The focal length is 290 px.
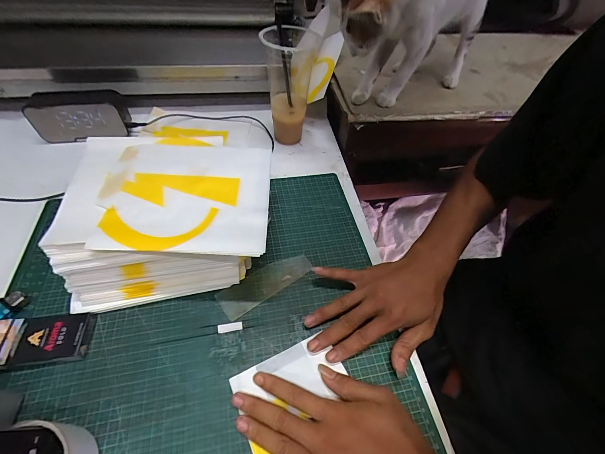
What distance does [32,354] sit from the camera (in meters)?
0.293

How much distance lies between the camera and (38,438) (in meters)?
0.240

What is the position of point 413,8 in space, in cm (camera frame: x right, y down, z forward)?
(13.7, -27.0, 35.9)

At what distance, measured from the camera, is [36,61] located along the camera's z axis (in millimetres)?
578

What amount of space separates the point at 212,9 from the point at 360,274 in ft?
2.077

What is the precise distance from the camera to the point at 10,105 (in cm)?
57.4

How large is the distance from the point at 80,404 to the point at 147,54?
653 millimetres

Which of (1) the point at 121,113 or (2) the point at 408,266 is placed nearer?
(2) the point at 408,266

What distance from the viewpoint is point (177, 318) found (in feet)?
1.119

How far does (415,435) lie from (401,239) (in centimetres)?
106.6

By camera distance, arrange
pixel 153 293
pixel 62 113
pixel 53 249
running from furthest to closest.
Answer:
pixel 62 113 > pixel 153 293 > pixel 53 249

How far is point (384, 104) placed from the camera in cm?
48.8

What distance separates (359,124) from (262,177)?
0.211m

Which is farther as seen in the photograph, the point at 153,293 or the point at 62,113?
the point at 62,113

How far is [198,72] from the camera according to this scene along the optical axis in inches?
21.59

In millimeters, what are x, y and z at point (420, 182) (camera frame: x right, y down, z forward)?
(436, -163, 1068)

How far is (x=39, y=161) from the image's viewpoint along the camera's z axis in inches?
19.73

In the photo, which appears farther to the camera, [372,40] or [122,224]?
[372,40]

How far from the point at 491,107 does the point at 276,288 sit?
1.647 ft

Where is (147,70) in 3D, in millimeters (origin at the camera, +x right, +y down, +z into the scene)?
(-287, -290, 538)

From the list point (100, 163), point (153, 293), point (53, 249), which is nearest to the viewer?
point (53, 249)

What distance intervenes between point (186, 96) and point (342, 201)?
1.286 ft

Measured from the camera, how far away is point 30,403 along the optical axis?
28.0 cm
